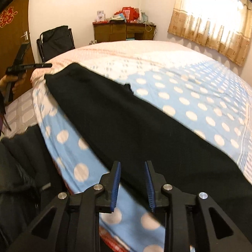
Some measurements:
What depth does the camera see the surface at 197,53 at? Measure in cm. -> 90.2cm, roughly.
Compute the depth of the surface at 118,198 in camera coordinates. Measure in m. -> 0.156m.
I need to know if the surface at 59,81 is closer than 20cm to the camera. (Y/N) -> N
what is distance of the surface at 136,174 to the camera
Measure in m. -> The camera is 0.168m from the surface at 136,174.
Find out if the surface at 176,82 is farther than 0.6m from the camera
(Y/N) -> N
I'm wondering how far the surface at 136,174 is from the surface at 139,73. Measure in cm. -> Straight line: 33.1cm.
